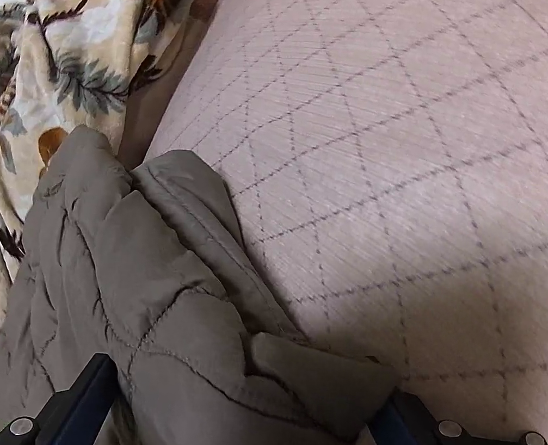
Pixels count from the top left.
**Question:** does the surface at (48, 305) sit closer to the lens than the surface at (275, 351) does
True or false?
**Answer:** False.

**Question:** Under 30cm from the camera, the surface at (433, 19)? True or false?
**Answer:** True.

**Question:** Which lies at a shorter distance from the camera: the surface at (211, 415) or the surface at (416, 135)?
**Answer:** The surface at (211, 415) is closest.

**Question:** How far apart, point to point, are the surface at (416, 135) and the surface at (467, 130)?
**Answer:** Somewhere around 2.2cm.

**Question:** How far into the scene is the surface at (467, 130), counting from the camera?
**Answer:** The surface at (467, 130) sits about 10.6cm away.

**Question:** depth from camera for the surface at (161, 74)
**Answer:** Looks like 36.5cm.

